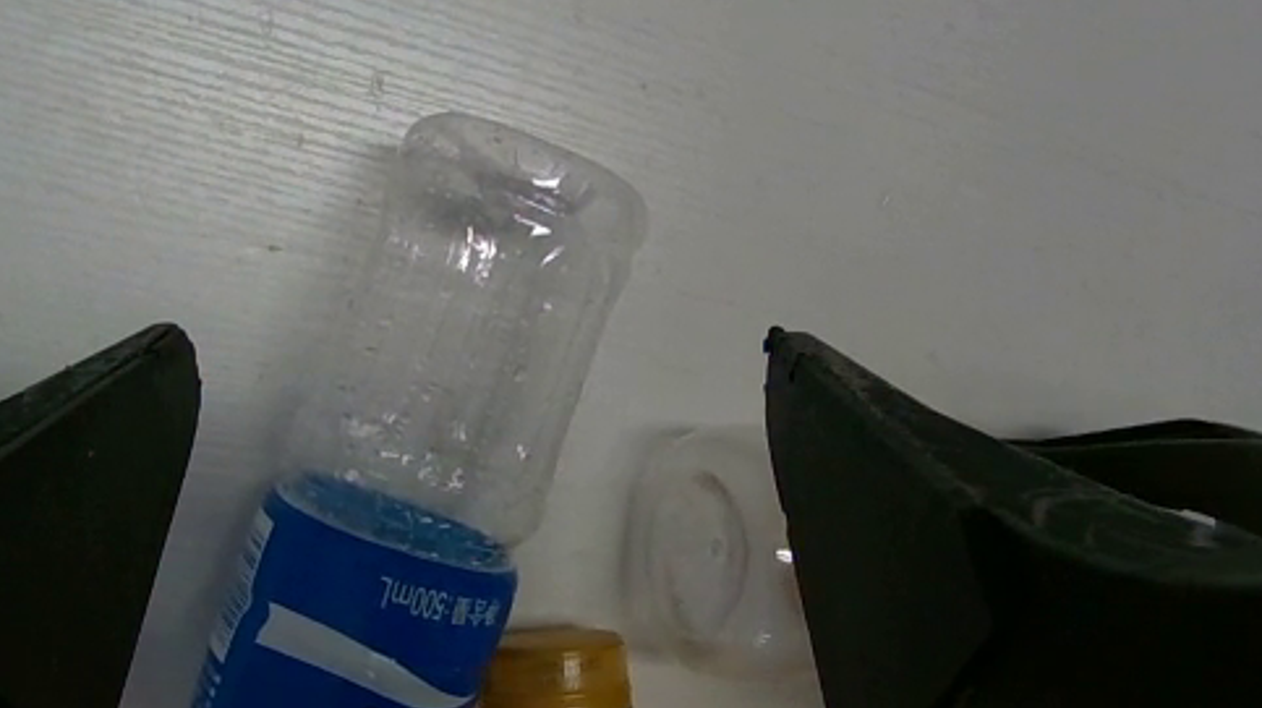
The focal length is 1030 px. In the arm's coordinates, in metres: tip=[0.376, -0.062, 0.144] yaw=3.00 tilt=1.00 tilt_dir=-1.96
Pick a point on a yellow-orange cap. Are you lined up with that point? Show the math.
Yellow-orange cap: pixel (552, 672)
Spot straight below the gripper: (323, 331)
Gap right in the picture ≈ 0.056 m
Gap up in the picture ≈ -0.087 m
Picture right, in the arm's axes = (cos(yaw), sin(yaw)) = (cos(3.00), sin(3.00)) = (-0.990, 0.141)
Picture up, in the arm's axes = (-sin(yaw), cos(yaw)) = (-0.141, -0.990)
Move = gap right × picture right + gap up × picture up = 0.056 × (-0.990, 0.141) + (-0.087) × (-0.141, -0.990) = (-0.043, 0.094) m
Goal = tip + move = (0.376, -0.062) + (-0.043, 0.094) = (0.333, 0.032) m
Length of the move = √((-0.043)² + 0.094²) = 0.103 m
Lined up (within 0.02 m)? 0.103 ≥ 0.02, so no
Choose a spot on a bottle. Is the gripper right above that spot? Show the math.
Bottle: pixel (367, 607)
Spot straight below the gripper: (323, 331)
Gap right in the picture ≈ 0.000 m
Gap up in the picture ≈ -0.057 m
Picture right, in the arm's axes = (cos(yaw), sin(yaw)) = (cos(3.00), sin(3.00)) = (-0.990, 0.141)
Picture up, in the arm's axes = (-sin(yaw), cos(yaw)) = (-0.141, -0.990)
Move = gap right × picture right + gap up × picture up = 0.000 × (-0.990, 0.141) + (-0.057) × (-0.141, -0.990) = (0.008, 0.056) m
Goal = tip + move = (0.376, -0.062) + (0.008, 0.056) = (0.384, -0.006) m
Length of the move = √(0.008² + 0.056²) = 0.057 m
Lined up (within 0.02 m)? 0.057 ≥ 0.02, so no
